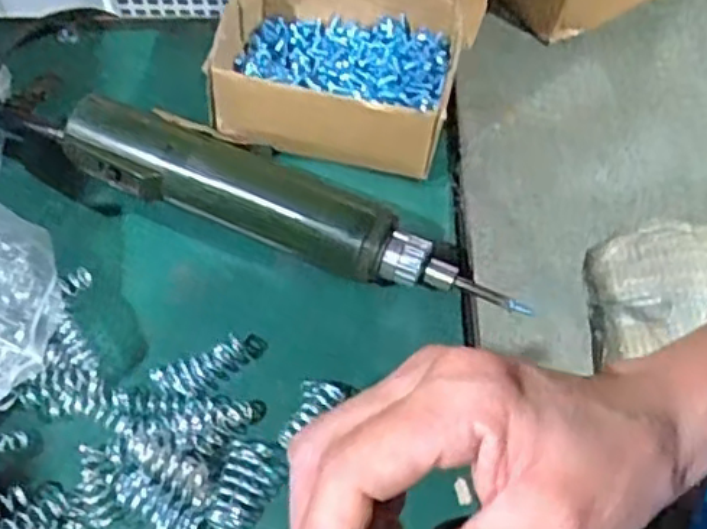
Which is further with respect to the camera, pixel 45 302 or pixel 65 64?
pixel 65 64

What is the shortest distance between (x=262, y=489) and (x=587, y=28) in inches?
48.50

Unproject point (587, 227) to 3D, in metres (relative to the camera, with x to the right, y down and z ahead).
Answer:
(0.356, -0.056, 1.266)

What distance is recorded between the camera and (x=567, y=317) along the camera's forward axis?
3.941 ft

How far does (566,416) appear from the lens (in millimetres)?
232

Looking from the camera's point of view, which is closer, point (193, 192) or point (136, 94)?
point (193, 192)

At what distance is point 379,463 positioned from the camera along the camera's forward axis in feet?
0.729

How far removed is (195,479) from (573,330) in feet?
2.990

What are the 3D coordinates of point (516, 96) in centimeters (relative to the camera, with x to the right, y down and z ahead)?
(27.6, -28.5, 141.1)

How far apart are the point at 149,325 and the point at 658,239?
0.395 metres

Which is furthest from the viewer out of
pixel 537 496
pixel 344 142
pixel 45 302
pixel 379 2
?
pixel 379 2

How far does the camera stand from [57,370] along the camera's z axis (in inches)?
15.58

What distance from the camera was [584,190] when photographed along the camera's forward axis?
129.8cm

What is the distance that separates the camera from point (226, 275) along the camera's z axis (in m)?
0.438

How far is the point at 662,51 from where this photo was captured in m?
1.419

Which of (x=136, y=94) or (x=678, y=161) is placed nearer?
(x=136, y=94)

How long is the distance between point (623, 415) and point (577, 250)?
1.039 metres

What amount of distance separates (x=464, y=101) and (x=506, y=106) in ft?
0.251

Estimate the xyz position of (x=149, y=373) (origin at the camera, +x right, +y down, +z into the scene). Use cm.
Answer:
(-10.1, 5.4, 40.5)

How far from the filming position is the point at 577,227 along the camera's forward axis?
1.261m

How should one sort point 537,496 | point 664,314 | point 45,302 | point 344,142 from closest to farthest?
point 537,496
point 45,302
point 344,142
point 664,314

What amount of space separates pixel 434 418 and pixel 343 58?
312 mm

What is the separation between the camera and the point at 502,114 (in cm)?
142.8
